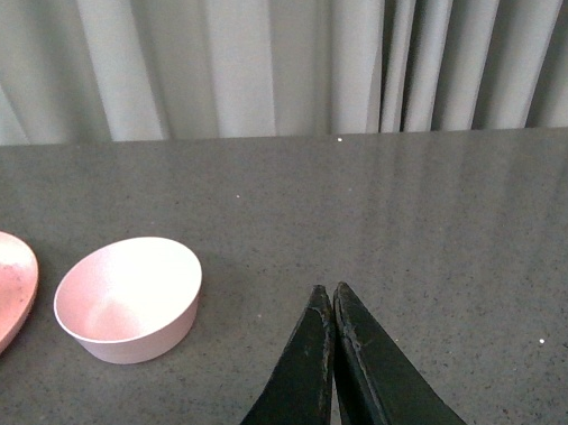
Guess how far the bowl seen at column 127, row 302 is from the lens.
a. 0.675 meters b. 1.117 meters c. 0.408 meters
c. 0.408 meters

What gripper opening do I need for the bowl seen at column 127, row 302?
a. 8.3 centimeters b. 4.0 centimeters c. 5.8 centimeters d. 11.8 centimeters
d. 11.8 centimeters

